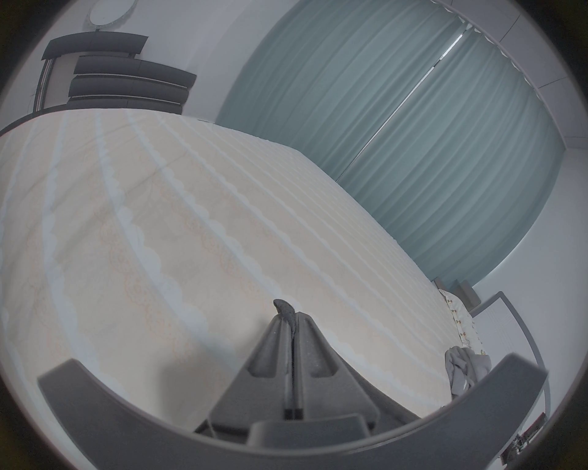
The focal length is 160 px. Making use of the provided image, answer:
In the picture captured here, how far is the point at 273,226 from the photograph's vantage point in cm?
22.7

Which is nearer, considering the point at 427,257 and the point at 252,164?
the point at 252,164

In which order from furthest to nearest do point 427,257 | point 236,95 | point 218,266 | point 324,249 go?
point 236,95, point 427,257, point 324,249, point 218,266

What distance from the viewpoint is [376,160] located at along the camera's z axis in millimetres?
1096

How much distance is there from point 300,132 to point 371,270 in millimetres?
1363

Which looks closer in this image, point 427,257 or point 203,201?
point 203,201

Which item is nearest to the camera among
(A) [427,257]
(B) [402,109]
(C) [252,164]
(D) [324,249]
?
(D) [324,249]

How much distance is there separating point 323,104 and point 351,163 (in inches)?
22.54

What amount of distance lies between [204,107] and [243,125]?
0.570 metres

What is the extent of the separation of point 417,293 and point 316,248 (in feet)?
1.686

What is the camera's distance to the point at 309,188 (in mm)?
488

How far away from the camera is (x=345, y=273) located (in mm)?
257

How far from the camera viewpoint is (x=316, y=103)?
1.110 metres

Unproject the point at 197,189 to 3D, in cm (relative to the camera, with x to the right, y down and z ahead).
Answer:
(-12.5, -6.0, 18.4)

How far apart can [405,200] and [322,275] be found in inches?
50.08

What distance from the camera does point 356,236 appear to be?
0.437m

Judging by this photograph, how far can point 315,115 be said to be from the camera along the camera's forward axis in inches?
45.57

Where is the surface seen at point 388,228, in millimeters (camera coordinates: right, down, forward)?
(800, -57, 1225)

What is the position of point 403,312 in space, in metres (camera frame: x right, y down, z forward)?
(0.246, 0.174, 0.291)

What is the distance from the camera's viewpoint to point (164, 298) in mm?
90

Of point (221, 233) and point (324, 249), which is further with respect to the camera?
point (324, 249)

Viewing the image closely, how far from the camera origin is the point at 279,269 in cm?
17.8

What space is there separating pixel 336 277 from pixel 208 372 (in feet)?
0.661
